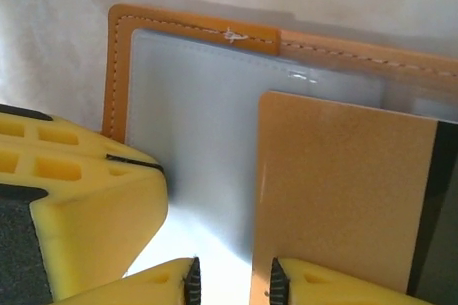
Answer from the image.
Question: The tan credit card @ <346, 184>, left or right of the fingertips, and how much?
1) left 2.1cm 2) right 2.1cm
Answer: 2

